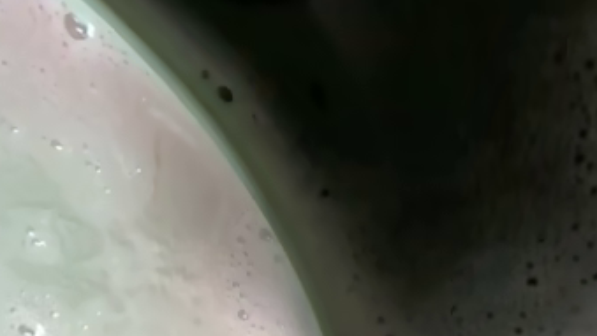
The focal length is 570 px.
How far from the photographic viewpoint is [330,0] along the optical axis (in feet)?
0.25

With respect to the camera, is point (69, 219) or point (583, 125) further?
point (69, 219)

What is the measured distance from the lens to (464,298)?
0.279 ft

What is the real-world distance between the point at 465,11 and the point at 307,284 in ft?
0.15

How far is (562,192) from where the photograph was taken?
0.259 ft

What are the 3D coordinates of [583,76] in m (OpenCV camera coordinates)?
(0.038, -0.012, 0.075)

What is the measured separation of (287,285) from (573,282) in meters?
0.04

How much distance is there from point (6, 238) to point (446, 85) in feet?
0.26

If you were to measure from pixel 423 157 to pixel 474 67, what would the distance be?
0.046ft

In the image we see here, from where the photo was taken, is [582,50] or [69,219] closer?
[582,50]

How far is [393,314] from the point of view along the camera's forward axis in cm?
8.7

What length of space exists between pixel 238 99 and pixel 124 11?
2.0 centimetres

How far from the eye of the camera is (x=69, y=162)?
0.305ft

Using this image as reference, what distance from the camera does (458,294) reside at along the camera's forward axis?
0.09 m

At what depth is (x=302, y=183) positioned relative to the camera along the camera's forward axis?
8.5 centimetres

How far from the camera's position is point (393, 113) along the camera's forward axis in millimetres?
79

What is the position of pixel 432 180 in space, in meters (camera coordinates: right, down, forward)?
(0.019, 0.002, 0.081)

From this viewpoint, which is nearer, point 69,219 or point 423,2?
point 423,2

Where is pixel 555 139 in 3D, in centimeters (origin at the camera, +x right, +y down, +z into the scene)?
(3.6, -0.4, 7.8)

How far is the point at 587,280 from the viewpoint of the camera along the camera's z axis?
0.266 feet
